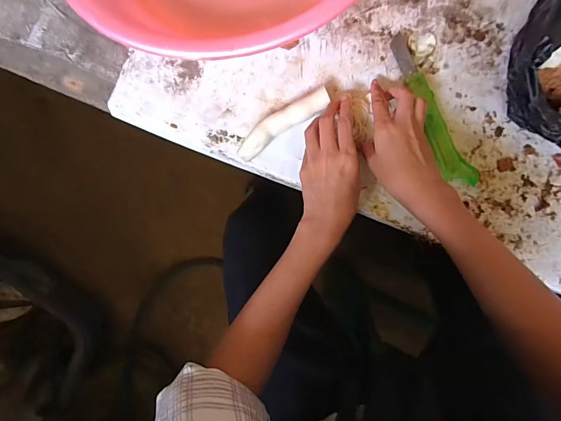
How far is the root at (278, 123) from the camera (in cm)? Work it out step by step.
Edges: (237, 152), (328, 91)
Real size across the view ≈ 13.8 cm
Size in pixels = sqrt((328 - 237)^2 + (152 - 91)^2) = 110 px
Focal length ≈ 350 px
Distance = focal length * real size / size in pixels = 350 * 13.8 / 110 = 43.9 cm
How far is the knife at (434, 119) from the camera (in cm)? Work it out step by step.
Edges: (392, 38), (470, 187)
Real size across the view ≈ 20.0 cm
Size in pixels = sqrt((470 - 392)^2 + (187 - 38)^2) = 168 px
Distance = focal length * real size / size in pixels = 350 * 20.0 / 168 = 41.7 cm
